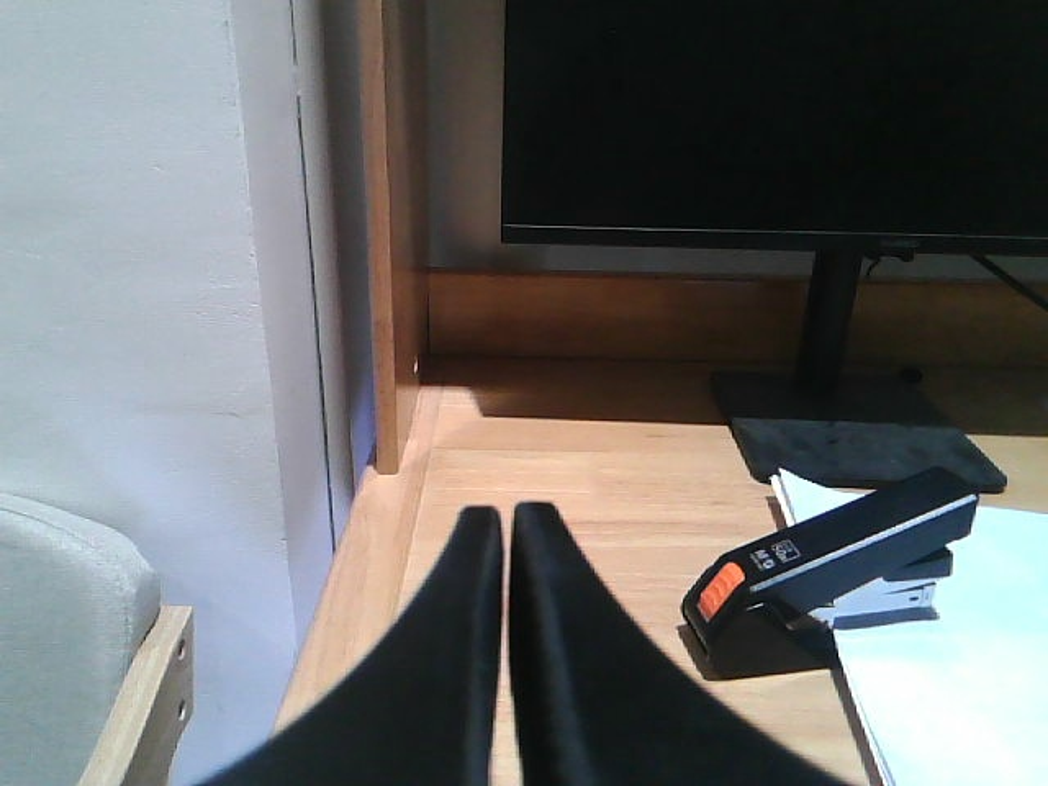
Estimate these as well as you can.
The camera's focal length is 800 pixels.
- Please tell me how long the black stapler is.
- 14.2 cm.
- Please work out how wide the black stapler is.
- 6.1 cm.
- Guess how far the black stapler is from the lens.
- 38.6 cm.
